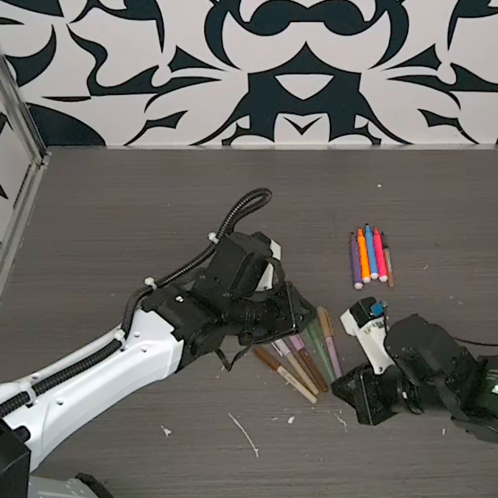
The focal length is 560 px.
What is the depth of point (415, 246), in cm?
107.0
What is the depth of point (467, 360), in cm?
60.6
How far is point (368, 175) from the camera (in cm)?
125.6
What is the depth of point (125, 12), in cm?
101.5
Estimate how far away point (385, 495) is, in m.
0.796
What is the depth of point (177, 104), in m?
1.189
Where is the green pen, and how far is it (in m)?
(393, 244), 1.072 m
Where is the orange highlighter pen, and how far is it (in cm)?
(364, 264), 102.9 cm
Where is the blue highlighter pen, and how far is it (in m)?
(373, 271), 1.019 m
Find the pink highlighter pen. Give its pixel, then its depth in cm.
(381, 275), 101.8 cm
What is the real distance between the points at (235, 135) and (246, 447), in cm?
66.7
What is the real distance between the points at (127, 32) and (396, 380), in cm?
78.2
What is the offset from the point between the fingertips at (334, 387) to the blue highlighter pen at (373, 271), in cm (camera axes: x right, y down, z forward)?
9.6, -13.2, 24.5
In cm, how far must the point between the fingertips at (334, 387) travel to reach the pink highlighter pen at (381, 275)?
29.5
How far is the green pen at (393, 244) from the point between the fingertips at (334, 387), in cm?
37.5
